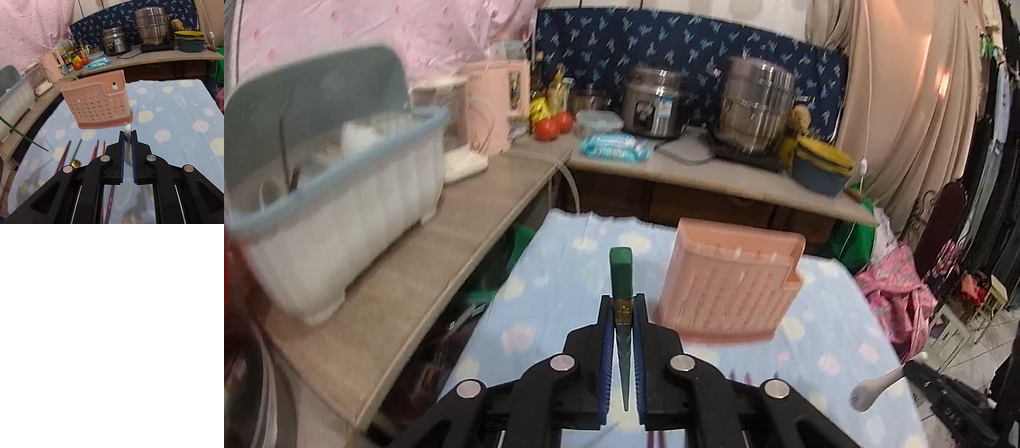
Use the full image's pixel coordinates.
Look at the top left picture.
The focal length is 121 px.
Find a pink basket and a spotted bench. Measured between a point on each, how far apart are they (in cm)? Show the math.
Pink basket: pixel (96, 102), depth ≈ 31.8 cm
Spotted bench: pixel (182, 114), depth ≈ 33.7 cm
Offset in the image plane ≈ 25.0 cm
Depth offset = 33.7 - 31.8 = 1.9 cm
Total distance = sqrt(offset in the image plane^2 + depth offset^2) = sqrt(25.0^2 + 1.9^2) = 25.1 cm
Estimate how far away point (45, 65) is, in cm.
71.4
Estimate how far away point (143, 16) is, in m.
0.731
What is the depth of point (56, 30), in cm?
95.5
